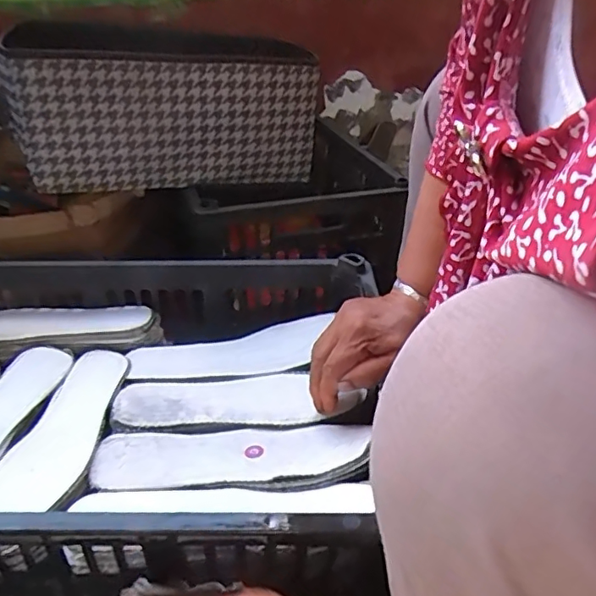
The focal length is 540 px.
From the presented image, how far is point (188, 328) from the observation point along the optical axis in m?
0.633

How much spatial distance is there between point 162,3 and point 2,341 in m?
0.748

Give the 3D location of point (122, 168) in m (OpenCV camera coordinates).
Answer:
(-0.245, -0.181, 0.746)

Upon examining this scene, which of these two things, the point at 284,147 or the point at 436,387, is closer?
the point at 436,387

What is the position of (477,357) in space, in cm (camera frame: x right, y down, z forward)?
(5.1, 1.7, 15.3)

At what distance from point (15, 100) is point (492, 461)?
2.424 ft

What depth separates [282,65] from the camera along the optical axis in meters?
0.752

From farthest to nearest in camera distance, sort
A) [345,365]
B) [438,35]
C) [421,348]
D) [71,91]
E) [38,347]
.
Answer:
[438,35] → [71,91] → [38,347] → [345,365] → [421,348]

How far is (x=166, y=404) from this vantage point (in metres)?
0.496

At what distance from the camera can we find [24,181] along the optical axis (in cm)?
104.1

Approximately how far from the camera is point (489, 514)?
5.32 inches

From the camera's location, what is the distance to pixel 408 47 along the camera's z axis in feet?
4.356

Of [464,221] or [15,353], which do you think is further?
[15,353]

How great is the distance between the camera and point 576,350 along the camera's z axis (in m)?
0.140

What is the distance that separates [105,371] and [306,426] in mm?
219

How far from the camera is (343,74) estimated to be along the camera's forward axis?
1266 mm

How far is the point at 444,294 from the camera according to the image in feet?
0.928

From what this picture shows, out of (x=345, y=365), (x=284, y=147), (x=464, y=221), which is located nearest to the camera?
(x=464, y=221)

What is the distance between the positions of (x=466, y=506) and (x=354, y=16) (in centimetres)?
129.5

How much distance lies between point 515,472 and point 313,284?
0.483 metres

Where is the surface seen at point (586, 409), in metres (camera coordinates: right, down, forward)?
(0.072, 0.028, 0.134)

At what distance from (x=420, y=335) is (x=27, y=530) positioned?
0.888ft
